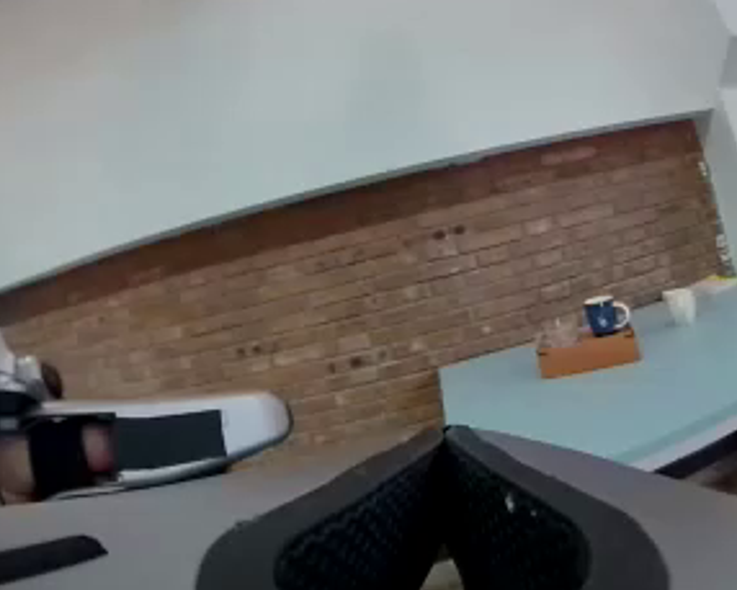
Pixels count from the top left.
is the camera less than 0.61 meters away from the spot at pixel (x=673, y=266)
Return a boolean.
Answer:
False
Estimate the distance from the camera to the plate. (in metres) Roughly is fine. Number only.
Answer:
No plate visible.
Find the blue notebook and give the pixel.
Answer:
No blue notebook visible.
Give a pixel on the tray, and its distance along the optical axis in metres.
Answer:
(x=583, y=354), 0.8 meters
